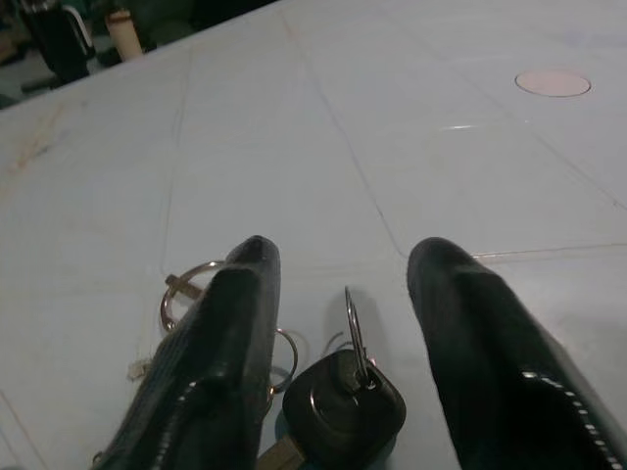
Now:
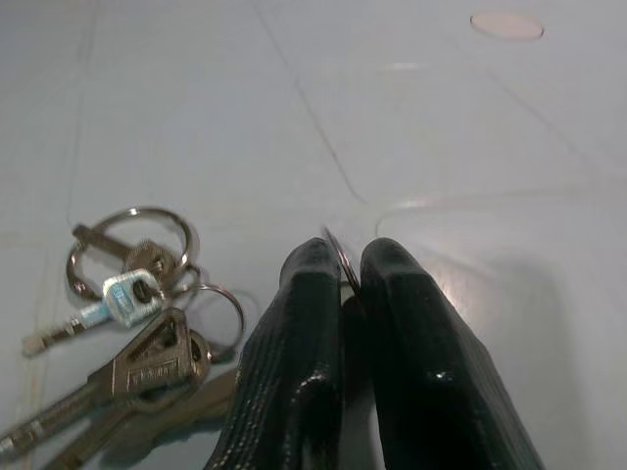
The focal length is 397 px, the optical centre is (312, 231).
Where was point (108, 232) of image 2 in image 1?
[192, 281]
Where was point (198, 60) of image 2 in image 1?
[266, 132]
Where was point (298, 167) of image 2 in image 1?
[347, 226]
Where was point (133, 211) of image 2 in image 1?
[212, 263]
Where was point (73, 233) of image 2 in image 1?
[166, 282]
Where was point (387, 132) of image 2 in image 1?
[429, 192]
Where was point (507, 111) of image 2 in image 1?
[548, 168]
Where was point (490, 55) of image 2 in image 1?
[533, 114]
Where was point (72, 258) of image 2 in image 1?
[164, 303]
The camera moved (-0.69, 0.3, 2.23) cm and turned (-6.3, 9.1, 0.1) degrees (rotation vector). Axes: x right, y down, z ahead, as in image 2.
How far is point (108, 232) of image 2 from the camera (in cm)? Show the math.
Match in image 1: (192, 281)
Lens distortion: small
Corrected for the turn = (192, 281) rotated by (6.3, -9.1, -0.1) degrees = (120, 239)
Shift in x = 120 - 108 = 12 px
Pixels from centre = 120 - 312 = -192 px
Depth = (focal length * move right - pixels from centre * move ahead) / shift = (397 * (-0.69) - (-192) * 2.23) / 12 = (-273.93 - (-428.16)) / 12 = 154.23 / 12 = 12.9 cm
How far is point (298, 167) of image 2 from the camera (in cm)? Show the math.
Match in image 1: (347, 226)
Lens distortion: small
Corrected for the turn = (347, 226) rotated by (6.3, -9.1, -0.1) degrees = (284, 182)
Shift in y = 182 - 167 = 15 px
Pixels from centre = 182 - 231 = -49 px
Depth = (focal length * move down - pixels from centre * move ahead) / shift = (397 * 0.3 - (-49) * 2.23) / 15 = (119.1 - (-109.27)) / 15 = 228.37 / 15 = 15.2 cm
